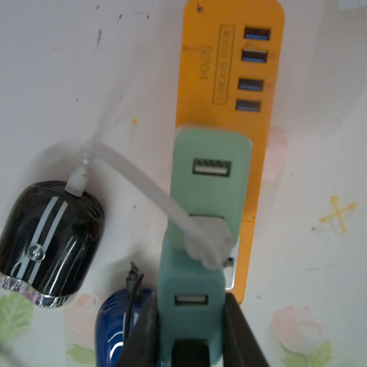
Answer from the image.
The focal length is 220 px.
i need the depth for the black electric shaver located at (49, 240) roughly 13.9 cm
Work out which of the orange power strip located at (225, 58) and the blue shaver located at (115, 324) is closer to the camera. the orange power strip
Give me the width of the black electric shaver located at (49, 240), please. roughly 5.8 cm
